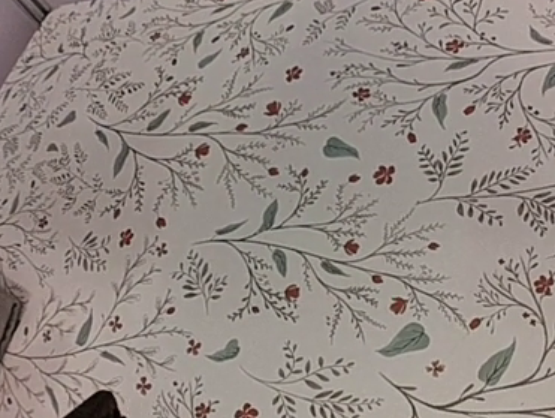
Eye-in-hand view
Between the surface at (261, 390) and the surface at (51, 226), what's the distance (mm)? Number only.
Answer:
292
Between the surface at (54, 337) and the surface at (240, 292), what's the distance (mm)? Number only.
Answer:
196
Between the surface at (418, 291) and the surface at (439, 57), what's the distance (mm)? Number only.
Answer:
199
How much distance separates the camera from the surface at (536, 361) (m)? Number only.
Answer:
0.275
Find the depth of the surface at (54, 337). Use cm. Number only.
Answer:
43.6
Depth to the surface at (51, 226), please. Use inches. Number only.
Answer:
19.6
